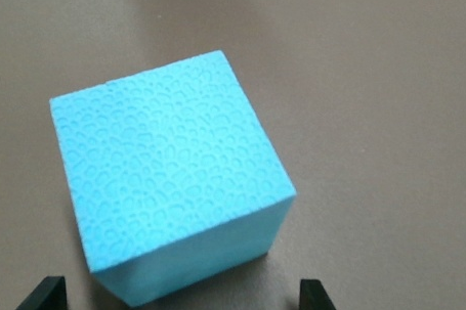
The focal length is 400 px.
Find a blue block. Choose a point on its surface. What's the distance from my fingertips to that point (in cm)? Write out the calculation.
Where the fingertips would meet: pixel (186, 287), depth ~ 16.4 cm
Blue block: pixel (183, 193), depth ~ 11.3 cm
Forward = object depth - fingertip depth = 11.3 - 16.4 = -5.1 cm
Right of the fingertips ~ 0.3 cm
Down from the fingertips ~ -4.6 cm
Straight-line distance = sqrt(forward**2 + right**2 + down**2) = sqrt((-5.1)**2 + 0.3**2 + (-4.6)**2) = 6.9 cm
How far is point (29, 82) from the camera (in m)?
0.207
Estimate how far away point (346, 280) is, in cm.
16.2
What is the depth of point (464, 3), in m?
0.245
